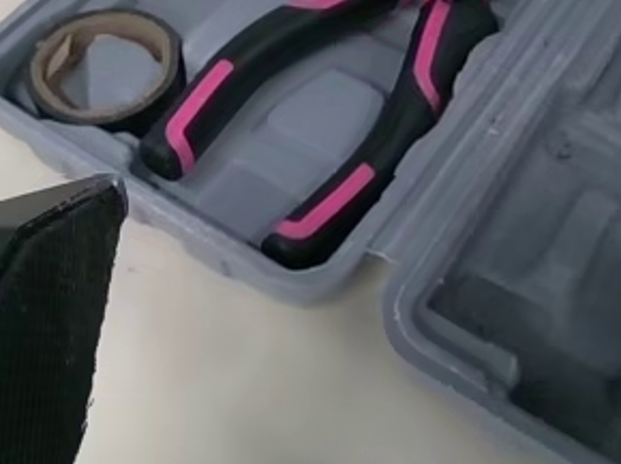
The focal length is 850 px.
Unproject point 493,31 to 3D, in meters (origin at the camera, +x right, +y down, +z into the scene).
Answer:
(0.052, -0.057, 0.233)

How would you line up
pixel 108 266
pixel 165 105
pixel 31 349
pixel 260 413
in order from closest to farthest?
pixel 31 349
pixel 108 266
pixel 260 413
pixel 165 105

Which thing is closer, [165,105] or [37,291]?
[37,291]

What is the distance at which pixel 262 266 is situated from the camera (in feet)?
0.649

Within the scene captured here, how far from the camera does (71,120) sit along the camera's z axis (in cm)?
22.5

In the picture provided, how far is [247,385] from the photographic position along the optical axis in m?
0.195

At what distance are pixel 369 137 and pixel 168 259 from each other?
0.195 ft

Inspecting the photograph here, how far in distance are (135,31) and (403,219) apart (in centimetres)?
9.9

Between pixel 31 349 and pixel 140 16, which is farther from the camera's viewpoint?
pixel 140 16

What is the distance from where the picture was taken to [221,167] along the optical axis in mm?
223

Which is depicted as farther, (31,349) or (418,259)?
(418,259)

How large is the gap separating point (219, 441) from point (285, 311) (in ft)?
0.111

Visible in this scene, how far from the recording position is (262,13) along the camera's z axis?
242 millimetres

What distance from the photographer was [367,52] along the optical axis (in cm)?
24.2

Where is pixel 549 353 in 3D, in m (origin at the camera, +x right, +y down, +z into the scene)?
(0.055, 0.028, 0.196)

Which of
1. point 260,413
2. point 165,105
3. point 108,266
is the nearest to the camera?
point 108,266

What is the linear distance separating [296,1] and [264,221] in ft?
0.212

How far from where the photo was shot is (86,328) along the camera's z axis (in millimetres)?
91

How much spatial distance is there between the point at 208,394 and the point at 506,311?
7.1cm

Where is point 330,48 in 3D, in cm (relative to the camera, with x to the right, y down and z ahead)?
(0.6, -5.4, 24.2)

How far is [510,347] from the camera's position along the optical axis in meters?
0.195

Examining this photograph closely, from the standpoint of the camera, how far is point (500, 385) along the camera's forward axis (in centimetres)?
18.1

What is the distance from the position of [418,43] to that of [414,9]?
0.025 meters
